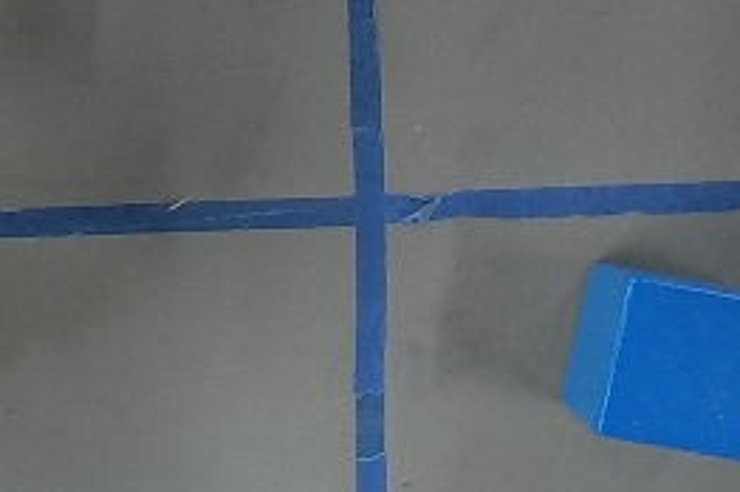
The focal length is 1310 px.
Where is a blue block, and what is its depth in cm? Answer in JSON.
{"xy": [673, 354], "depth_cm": 39.0}
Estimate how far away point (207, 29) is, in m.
0.426
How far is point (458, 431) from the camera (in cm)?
44.7
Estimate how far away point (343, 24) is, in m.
0.424
